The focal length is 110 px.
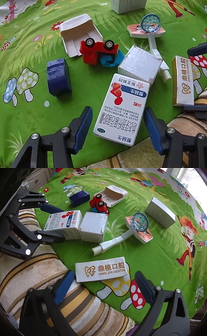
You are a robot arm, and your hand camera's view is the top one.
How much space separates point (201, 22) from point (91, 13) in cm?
32.5

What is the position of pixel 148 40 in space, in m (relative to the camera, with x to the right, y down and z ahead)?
(0.079, -0.078, 0.176)

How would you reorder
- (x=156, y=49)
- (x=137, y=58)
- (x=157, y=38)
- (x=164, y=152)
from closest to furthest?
(x=164, y=152) → (x=137, y=58) → (x=156, y=49) → (x=157, y=38)

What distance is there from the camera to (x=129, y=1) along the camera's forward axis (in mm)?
184

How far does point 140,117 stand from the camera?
3.88 inches

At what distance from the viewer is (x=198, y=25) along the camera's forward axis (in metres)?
0.188

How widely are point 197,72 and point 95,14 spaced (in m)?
0.244

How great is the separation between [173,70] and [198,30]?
0.179m

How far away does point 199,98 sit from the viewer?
0.418ft

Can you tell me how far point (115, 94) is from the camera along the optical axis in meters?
0.109

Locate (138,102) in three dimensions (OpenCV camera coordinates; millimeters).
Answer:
(34, 18, 104)

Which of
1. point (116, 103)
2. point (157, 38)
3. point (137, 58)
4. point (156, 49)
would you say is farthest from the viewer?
point (157, 38)

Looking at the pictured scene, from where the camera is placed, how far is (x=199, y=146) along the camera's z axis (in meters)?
0.045

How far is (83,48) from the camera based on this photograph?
0.143 meters

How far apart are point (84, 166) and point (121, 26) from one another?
0.800 feet

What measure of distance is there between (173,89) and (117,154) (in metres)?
0.123

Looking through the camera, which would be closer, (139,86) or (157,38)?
(139,86)

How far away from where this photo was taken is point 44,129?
140 mm

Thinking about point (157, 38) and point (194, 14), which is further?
point (194, 14)

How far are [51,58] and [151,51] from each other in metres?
0.174

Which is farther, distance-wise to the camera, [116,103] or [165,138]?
[116,103]

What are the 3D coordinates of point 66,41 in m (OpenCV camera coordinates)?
(-0.067, -0.074, 0.179)

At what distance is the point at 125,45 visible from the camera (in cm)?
17.6
